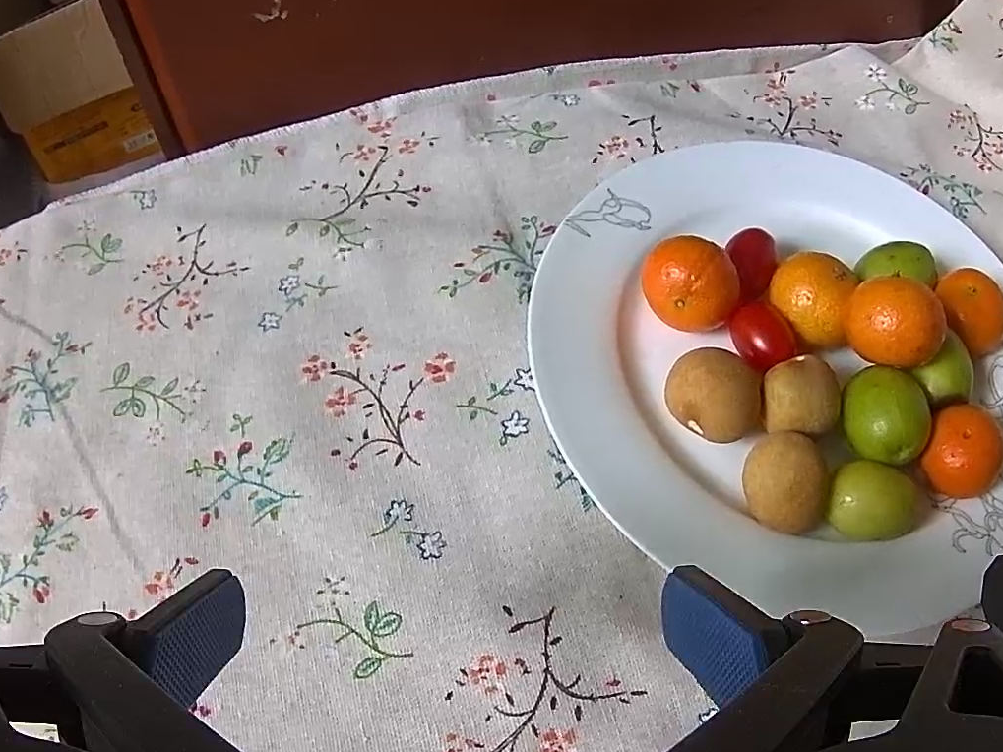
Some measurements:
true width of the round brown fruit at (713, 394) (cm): 3.1
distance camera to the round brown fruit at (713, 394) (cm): 20.3
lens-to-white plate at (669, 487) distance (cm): 20.7
